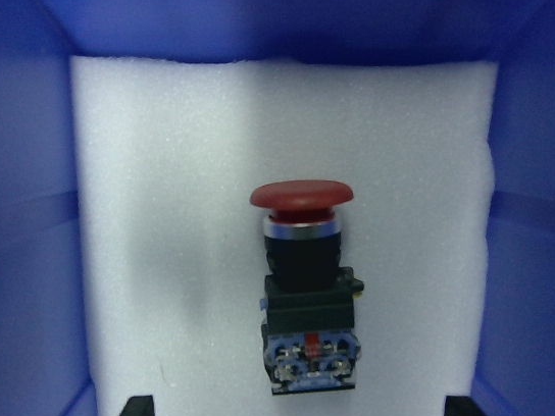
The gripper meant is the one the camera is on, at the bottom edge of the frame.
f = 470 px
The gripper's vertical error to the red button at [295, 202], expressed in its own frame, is 6.8 cm up.
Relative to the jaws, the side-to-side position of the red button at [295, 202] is 0.3 cm left.
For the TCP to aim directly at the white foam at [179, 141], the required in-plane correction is 4.9 cm left and 9.2 cm up.
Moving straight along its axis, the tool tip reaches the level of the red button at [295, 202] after 1.0 cm.
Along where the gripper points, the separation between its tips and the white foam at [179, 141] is 4.3 cm.
